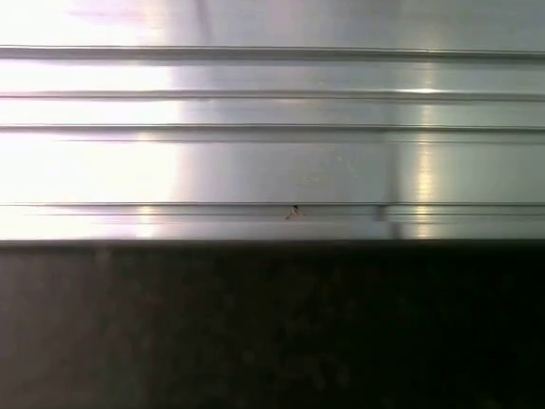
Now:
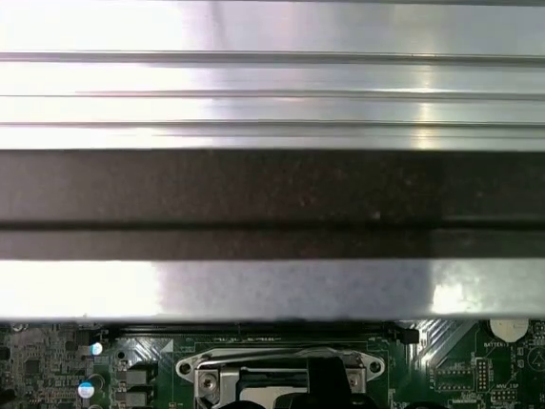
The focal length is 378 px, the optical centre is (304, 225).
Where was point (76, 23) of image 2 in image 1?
[52, 16]
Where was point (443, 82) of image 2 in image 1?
[449, 81]
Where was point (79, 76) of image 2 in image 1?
[58, 75]
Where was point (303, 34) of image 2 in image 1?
[299, 29]
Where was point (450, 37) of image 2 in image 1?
[456, 32]
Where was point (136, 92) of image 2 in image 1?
[120, 93]
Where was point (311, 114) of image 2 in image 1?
[308, 116]
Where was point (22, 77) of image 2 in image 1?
out of view
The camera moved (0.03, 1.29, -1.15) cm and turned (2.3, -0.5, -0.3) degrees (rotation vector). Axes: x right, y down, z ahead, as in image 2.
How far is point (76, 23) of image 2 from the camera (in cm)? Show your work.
In image 1: (52, 16)
Lens distortion: small
Corrected for the turn = (52, 16) rotated by (-2.3, 0.5, 0.3) degrees = (63, 35)
Shift in x = 63 − 76 = -13 px
Pixels from centre = 63 − 304 = -241 px
Depth = (focal length × move right − pixels from centre × move ahead) / shift = (378 × 0.03 − (-241) × (-1.15)) / (-13) = (11.34 − 277.15) / (-13) = -265.81 / (-13) = 20.4 cm
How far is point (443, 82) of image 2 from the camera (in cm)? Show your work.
In image 1: (449, 81)
Lens distortion: small
Corrected for the turn = (449, 81) rotated by (-2.3, 0.5, 0.3) degrees = (451, 98)
Shift in y = 98 − 82 = 16 px
Pixels from centre = 98 − 225 = -127 px
Depth = (focal length × move down − pixels from centre × move ahead) / shift = (378 × 1.29 − (-127) × (-1.15)) / 16 = (487.62 − 146.05) / 16 = 341.57 / 16 = 21.3 cm
